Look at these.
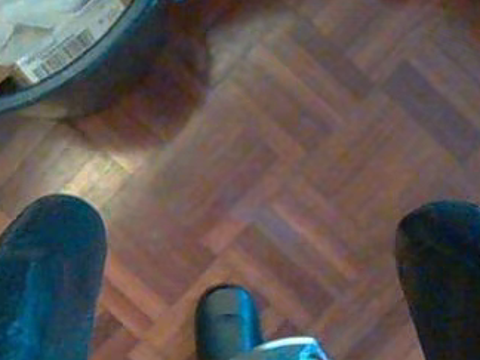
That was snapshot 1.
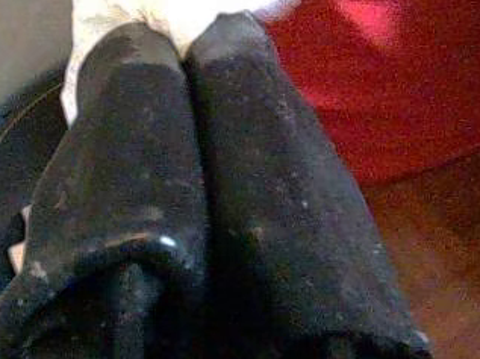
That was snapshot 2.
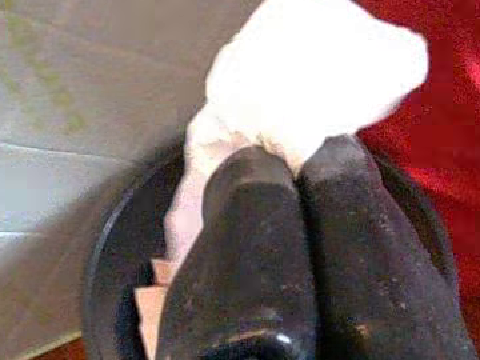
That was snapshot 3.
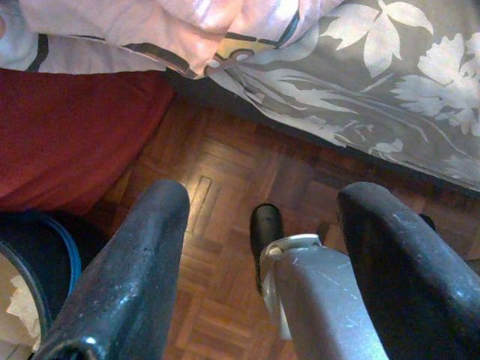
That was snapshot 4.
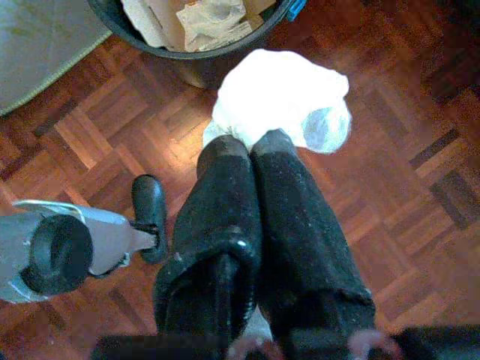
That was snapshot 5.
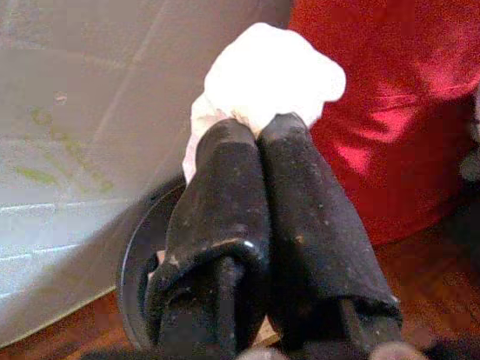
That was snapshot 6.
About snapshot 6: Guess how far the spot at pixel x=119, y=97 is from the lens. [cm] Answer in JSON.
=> {"result_cm": 33.2}
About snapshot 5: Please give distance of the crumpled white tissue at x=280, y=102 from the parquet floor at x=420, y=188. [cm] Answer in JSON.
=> {"result_cm": 68.7}
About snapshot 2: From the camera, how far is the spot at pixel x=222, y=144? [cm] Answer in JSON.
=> {"result_cm": 6.2}
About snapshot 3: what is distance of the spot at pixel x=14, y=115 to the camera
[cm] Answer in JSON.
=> {"result_cm": 39.7}
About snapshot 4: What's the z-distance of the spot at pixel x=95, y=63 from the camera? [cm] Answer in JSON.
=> {"result_cm": 30.4}
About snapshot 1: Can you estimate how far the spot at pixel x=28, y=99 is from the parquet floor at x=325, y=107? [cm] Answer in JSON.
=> {"result_cm": 35.1}
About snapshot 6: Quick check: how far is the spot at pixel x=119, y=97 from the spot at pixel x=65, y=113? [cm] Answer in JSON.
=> {"result_cm": 4.9}
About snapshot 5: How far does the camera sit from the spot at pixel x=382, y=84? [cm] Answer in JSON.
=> {"result_cm": 62.8}
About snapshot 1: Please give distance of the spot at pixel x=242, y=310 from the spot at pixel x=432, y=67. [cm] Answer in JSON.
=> {"result_cm": 32.2}
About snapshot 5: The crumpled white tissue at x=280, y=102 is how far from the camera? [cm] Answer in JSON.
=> {"result_cm": 8.5}
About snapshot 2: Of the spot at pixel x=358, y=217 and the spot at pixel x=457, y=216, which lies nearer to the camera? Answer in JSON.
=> {"result": "spot at pixel x=358, y=217"}
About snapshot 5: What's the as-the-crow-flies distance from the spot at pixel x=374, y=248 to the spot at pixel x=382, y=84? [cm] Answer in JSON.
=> {"result_cm": 35.5}
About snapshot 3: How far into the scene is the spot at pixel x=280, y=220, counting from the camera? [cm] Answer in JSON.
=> {"result_cm": 6.1}
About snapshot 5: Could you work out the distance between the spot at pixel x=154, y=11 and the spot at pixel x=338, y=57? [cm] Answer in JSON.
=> {"result_cm": 37.4}
